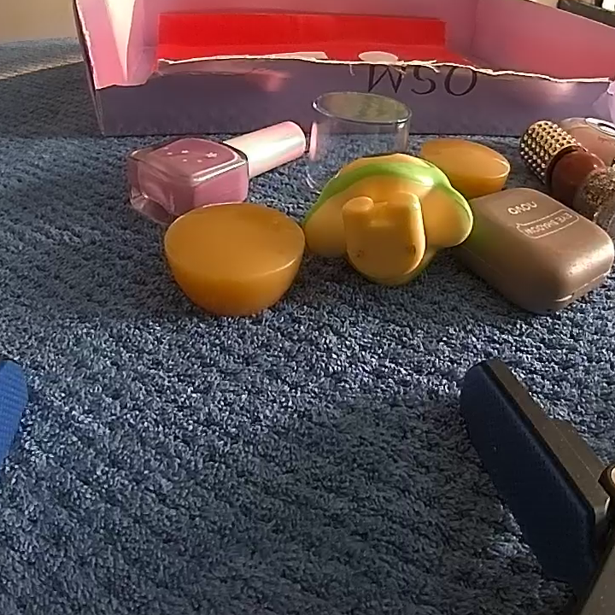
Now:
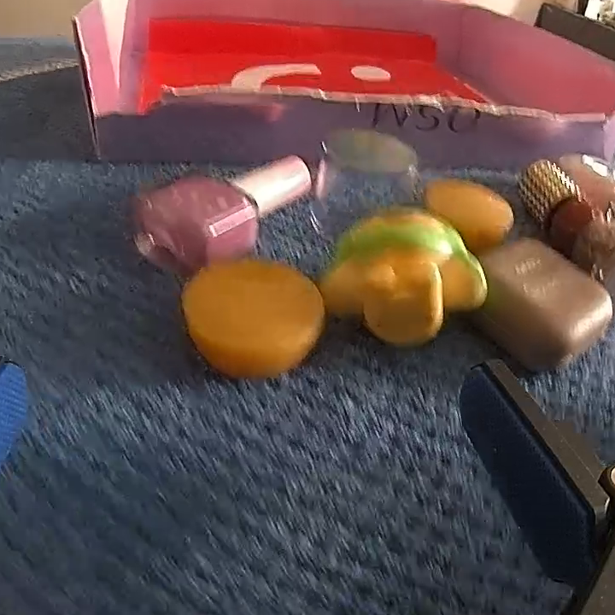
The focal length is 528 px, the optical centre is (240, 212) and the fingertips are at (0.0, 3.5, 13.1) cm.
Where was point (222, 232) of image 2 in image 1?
[209, 180]
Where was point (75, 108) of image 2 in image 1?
[85, 95]
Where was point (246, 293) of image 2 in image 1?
[227, 229]
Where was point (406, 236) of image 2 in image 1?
[386, 170]
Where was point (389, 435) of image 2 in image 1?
[373, 368]
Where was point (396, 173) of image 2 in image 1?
[386, 126]
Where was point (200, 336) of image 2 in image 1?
[180, 269]
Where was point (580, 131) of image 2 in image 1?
[584, 95]
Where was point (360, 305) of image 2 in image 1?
[343, 242]
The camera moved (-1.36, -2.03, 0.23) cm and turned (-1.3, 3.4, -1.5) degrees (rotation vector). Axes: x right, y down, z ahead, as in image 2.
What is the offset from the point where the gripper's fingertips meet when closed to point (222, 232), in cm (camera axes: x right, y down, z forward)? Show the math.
Same point in image 1: (209, 180)
Lens distortion: small
Without the rotation = (209, 180) rotated by (1.3, -3.4, 1.5) degrees = (178, 167)
Parallax in y = 167 - 232 = -65 px
Pixels from centre = 167 - 212 = -45 px
Depth = (focal length * move down - pixels from centre * move ahead) / parallax = (528 * (-2.03) - (-45) * 0.23) / (-65) = (-1071.84 - (-10.35)) / (-65) = -1061.49 / (-65) = 16.3 cm
Right of the camera = (x - centre x) * depth / focal length = (222 - 240) * 16.3 / 528 = -0.6 cm
Down from the camera = (y - centre y) * depth / focal length = (232 - 212) * 16.3 / 528 = 0.6 cm
Offset = (right, down, depth) - fingertips = (-0.6, 0.6, 16.3) - (0.0, 3.5, 13.1) = (-0.6, -2.9, 3.2) cm
Would the fingertips close on that exact spot? no
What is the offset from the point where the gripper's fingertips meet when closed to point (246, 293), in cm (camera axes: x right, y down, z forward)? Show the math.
Same point in image 1: (227, 229)
Lens distortion: small
Without the rotation = (227, 229) rotated by (1.3, -3.4, 1.5) degrees = (195, 216)
Parallax in y = 216 - 293 = -77 px
Pixels from centre = 216 - 212 = 4 px
Depth = (focal length * move down - pixels from centre * move ahead) / parallax = (528 * (-2.03) - 4 * 0.23) / (-77) = (-1071.84 - 0.92) / (-77) = -1072.76 / (-77) = 13.9 cm
Right of the camera = (x - centre x) * depth / focal length = (246 - 240) * 13.9 / 528 = 0.2 cm
Down from the camera = (y - centre y) * depth / focal length = (293 - 212) * 13.9 / 528 = 2.1 cm
Offset = (right, down, depth) - fingertips = (0.2, 2.1, 13.9) - (0.0, 3.5, 13.1) = (0.2, -1.4, 0.8) cm
Would the fingertips close on that exact spot? maybe
